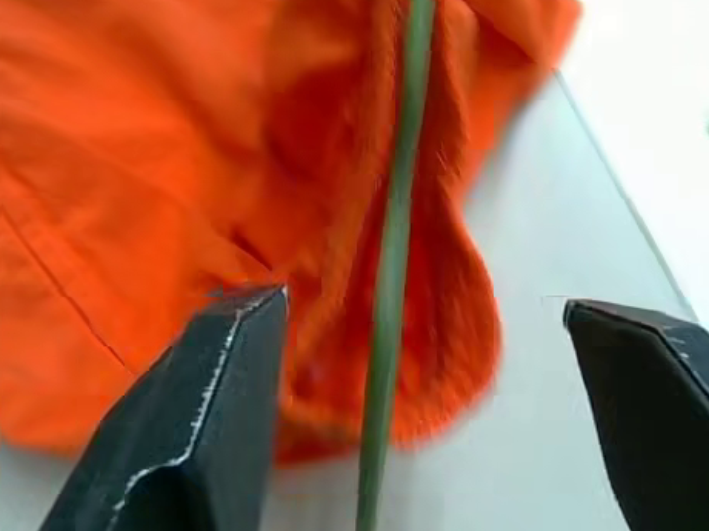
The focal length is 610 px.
Need depth of the orange shorts at <134, 117> from the camera. (Unit: cm)
The orange shorts at <134, 117> has a depth from the camera of 23.3 cm.
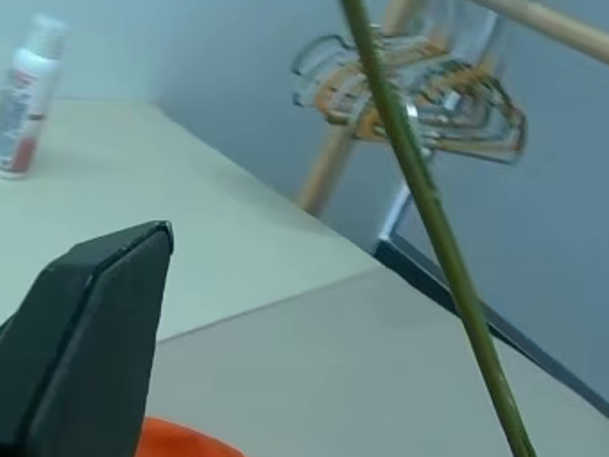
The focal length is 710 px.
Need depth of the spot at <158, 110> from the camera. (Unit: cm)
The spot at <158, 110> has a depth from the camera of 88.4 cm.
